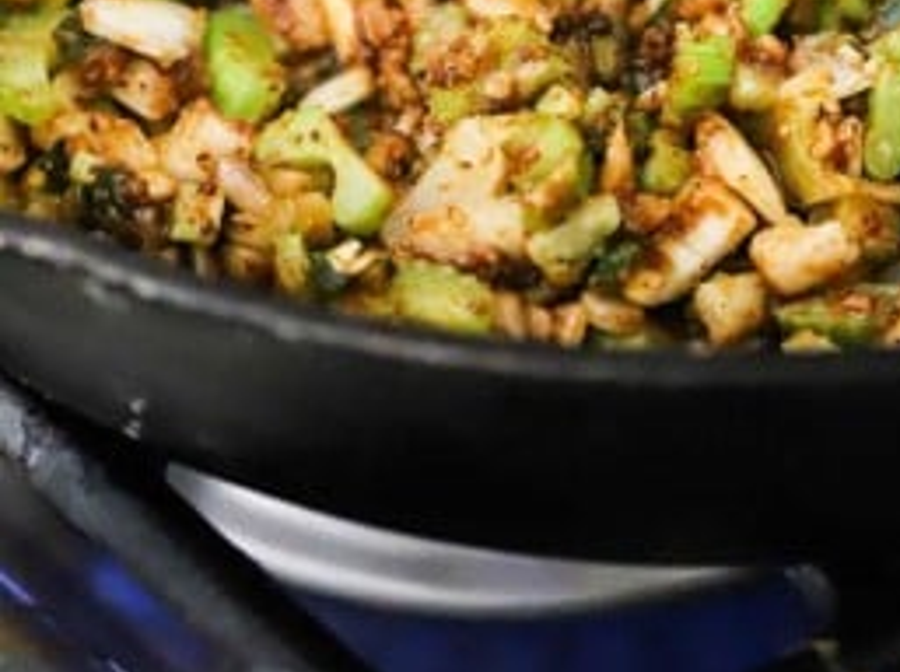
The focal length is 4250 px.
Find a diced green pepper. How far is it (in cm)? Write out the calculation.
Pixel: (334, 159)
Edge pixels: (278, 117), (383, 218)
Span in pixels = √((383 − 278)² + (218 − 117)²) = 146 px
Physical span ≈ 1.9 cm
Depth = focal length × physical span ÷ span in pixels = 4250 × 1.9 ÷ 146 = 55.3 cm
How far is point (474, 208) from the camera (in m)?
0.54
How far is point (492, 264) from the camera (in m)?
0.53
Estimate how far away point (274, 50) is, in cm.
57.9
